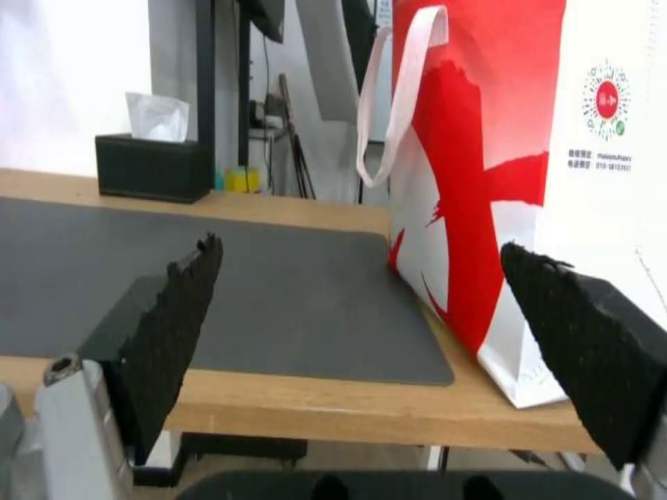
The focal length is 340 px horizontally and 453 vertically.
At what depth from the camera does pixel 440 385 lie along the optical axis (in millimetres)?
299

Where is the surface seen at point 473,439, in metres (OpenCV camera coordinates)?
(0.112, 0.117, 0.275)

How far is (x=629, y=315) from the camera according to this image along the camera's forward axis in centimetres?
7.7

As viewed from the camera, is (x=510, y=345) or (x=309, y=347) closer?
(x=510, y=345)

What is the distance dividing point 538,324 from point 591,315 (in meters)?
0.021

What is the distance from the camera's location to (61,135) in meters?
0.814

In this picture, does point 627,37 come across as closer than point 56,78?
Yes

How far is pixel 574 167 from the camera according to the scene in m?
0.255

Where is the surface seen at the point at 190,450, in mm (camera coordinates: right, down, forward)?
(-537, 543, 1195)

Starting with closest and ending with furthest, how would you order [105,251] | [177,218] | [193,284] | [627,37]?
[193,284]
[627,37]
[105,251]
[177,218]

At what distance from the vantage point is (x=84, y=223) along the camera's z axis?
1.761ft

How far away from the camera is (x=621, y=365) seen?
0.074 m

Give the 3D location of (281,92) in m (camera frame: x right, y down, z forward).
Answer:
(-0.467, -0.972, 2.704)

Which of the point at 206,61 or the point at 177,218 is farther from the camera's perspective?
the point at 206,61

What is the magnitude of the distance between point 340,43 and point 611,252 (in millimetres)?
1615

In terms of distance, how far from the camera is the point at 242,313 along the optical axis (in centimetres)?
36.5

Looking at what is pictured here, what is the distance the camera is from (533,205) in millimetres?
258

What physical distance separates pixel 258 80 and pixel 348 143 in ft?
2.871

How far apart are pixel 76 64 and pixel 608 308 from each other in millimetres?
1052

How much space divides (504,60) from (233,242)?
42.3 centimetres

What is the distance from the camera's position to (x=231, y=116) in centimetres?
139.6

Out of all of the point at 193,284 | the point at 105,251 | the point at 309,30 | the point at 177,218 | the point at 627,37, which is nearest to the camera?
the point at 193,284

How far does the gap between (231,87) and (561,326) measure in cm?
148.2
